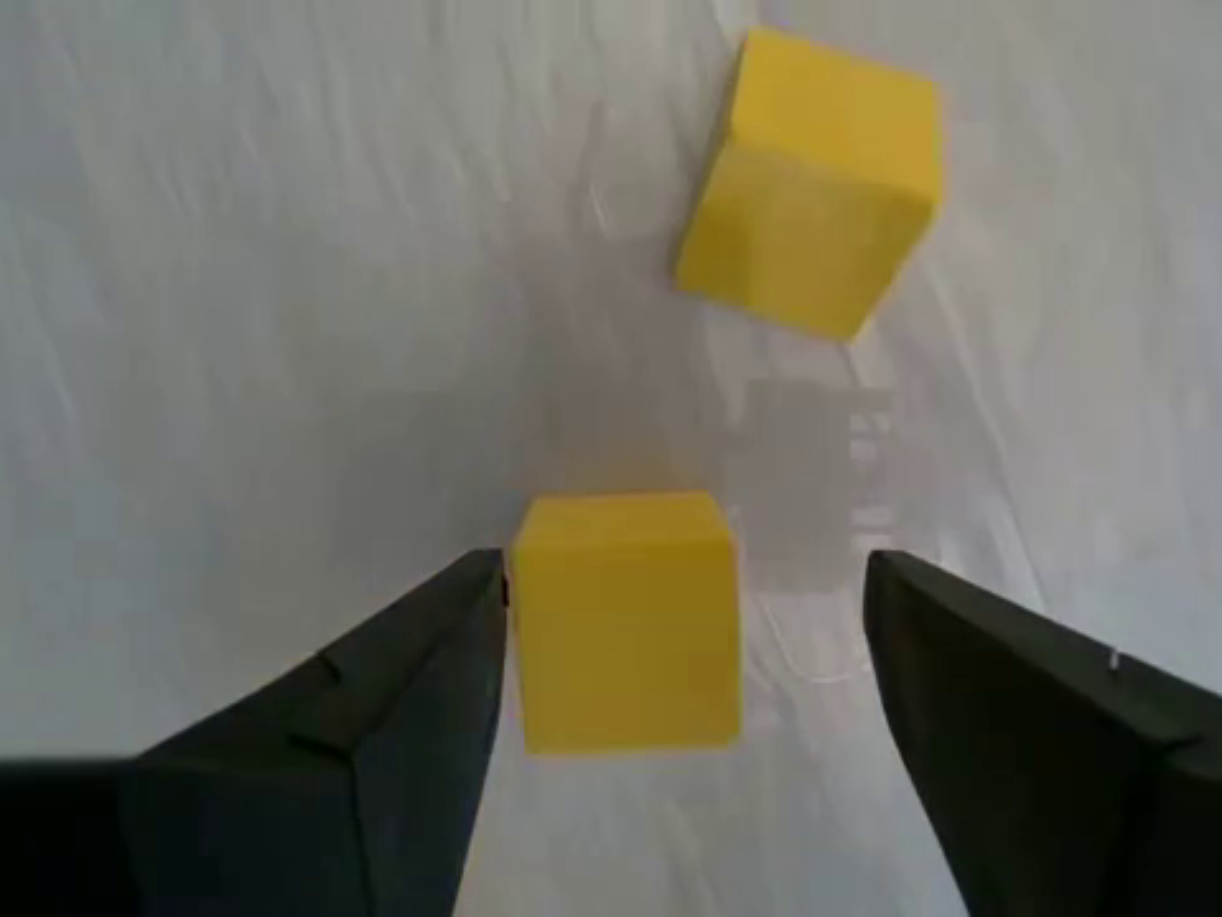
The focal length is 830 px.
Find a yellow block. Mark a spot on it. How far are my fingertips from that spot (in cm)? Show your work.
Where the fingertips would meet: pixel (687, 599), depth ≈ 10.9 cm
Yellow block: pixel (625, 620), depth ≈ 10.5 cm
Ahead = object depth − fingertip depth = 10.5 − 10.9 = -0.4 cm
Right of the fingertips ≈ -0.8 cm
Down from the fingertips ≈ 0.2 cm
Total distance = √(ahead² + right² + down²) = √((-0.4)² + (-0.8)² + 0.2²) = 0.9 cm
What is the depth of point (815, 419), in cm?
13.2
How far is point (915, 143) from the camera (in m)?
0.107
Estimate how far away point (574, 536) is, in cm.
11.0
